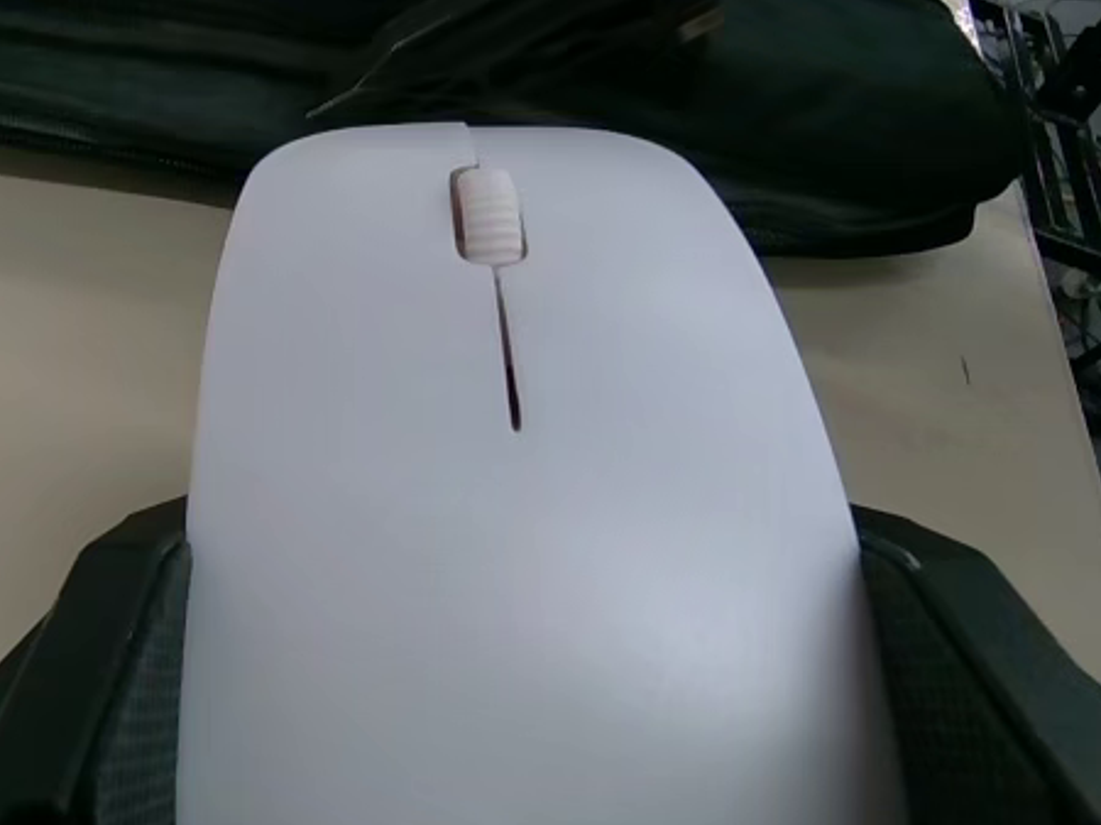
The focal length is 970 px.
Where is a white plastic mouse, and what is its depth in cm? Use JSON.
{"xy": [539, 742], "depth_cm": 7.1}
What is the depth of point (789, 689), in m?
0.074
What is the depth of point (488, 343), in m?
0.091
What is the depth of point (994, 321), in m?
0.252
